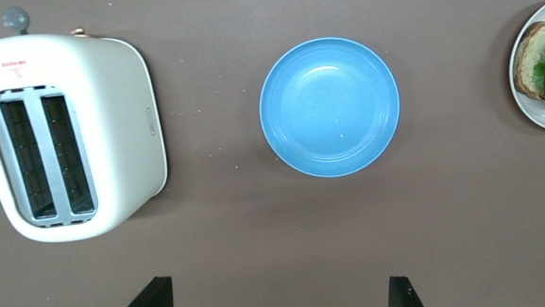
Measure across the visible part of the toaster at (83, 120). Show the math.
Real span ≈ 22.2 cm
Edges: (83, 35), (83, 238)
Span in the image = 238 - 35 = 203 px
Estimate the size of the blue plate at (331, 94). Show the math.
Real span ≈ 19.8 cm
Edges: (329, 38), (329, 177)
Span in the image = 177 - 38 = 139 px
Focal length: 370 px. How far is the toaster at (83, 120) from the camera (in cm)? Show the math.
Depth = focal length * real span / span in the image = 370 * 22.2 / 203 = 40.5 cm
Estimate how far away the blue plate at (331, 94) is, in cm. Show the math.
Depth = focal length * real span / span in the image = 370 * 19.8 / 139 = 52.7 cm
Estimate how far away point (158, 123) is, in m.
0.517
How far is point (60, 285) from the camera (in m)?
0.584
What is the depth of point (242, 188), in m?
0.561
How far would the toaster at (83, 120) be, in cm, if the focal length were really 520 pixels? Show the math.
Depth = focal length * real span / span in the image = 520 * 22.2 / 203 = 56.9 cm
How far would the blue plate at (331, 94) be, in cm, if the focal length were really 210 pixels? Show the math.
Depth = focal length * real span / span in the image = 210 * 19.8 / 139 = 29.9 cm
